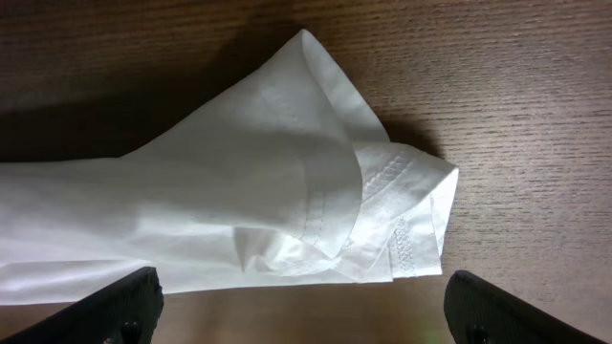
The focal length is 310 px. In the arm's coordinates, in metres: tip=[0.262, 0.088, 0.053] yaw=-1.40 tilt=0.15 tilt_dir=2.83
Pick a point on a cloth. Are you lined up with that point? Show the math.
Cloth: at (273, 196)
Where the gripper would land: (309, 209)
Offset right in the picture ≈ -0.016 m
Offset up in the picture ≈ 0.004 m
Picture right, in the arm's axes = (cos(yaw), sin(yaw)) = (cos(-1.40), sin(-1.40)) = (0.170, -0.985)
Picture up, in the arm's axes = (-sin(yaw), cos(yaw)) = (0.985, 0.170)
Move = offset right × picture right + offset up × picture up = -0.016 × (0.170, -0.985) + 0.004 × (0.985, 0.170) = (0.001, 0.016) m
New position = tip + move = (0.262, 0.088) + (0.001, 0.016) = (0.263, 0.104) m
Length of the move = √(0.001² + 0.016²) = 0.016 m
Lined up (within 0.02 m)? 0.016 < 0.02, so yes
